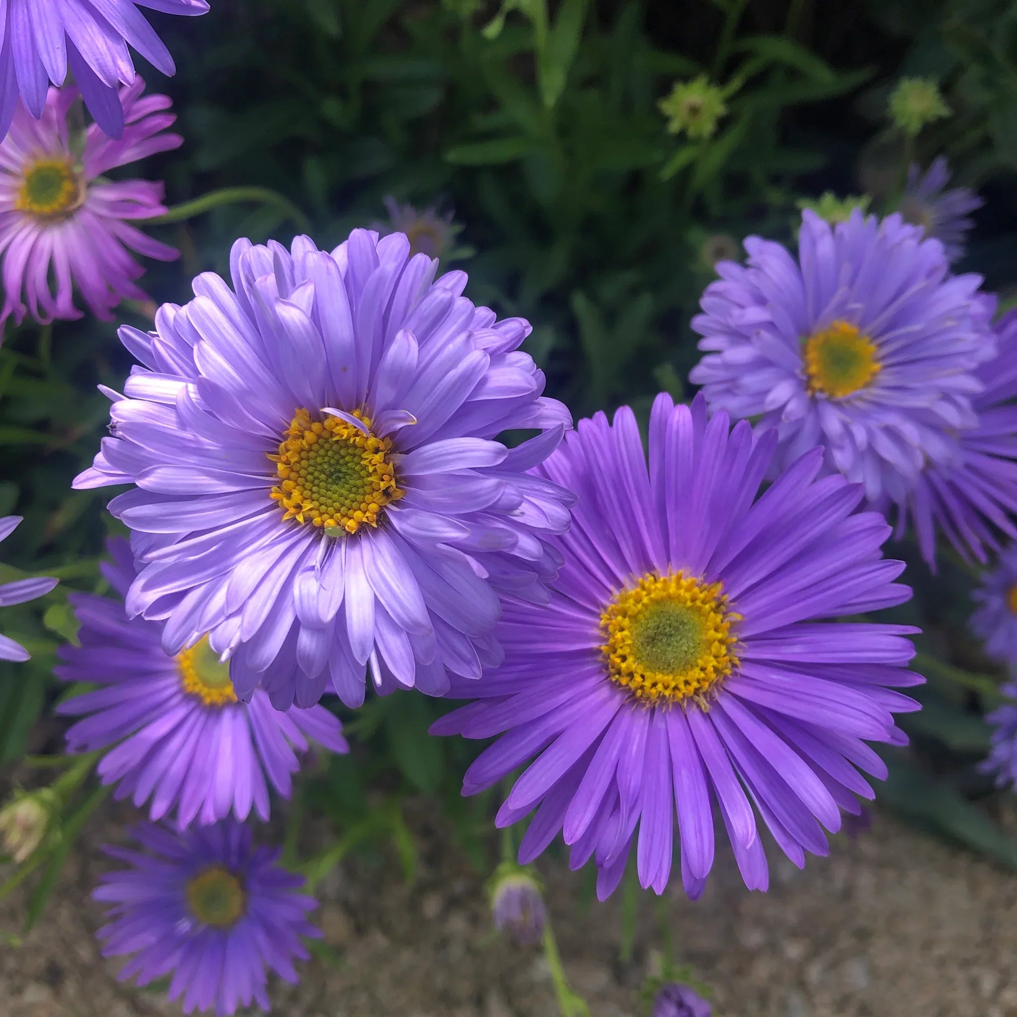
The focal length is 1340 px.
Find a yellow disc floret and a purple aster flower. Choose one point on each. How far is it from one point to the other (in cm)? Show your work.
Yellow disc floret: pixel (669, 638), depth: about 14.0 cm
Purple aster flower: pixel (692, 655), depth: about 14.1 cm
Offset in the image plane: about 0.3 cm
Depth offset = 14.1 - 14.0 = 0.1 cm
Total distance = sqrt(offset in the image plane^2 + depth offset^2) = sqrt(0.3^2 + 0.1^2) = 0.3 cm
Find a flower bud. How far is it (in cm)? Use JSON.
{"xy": [519, 907], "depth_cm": 15.2}
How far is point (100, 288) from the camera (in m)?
0.153
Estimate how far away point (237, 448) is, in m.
0.124
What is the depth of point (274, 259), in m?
0.117
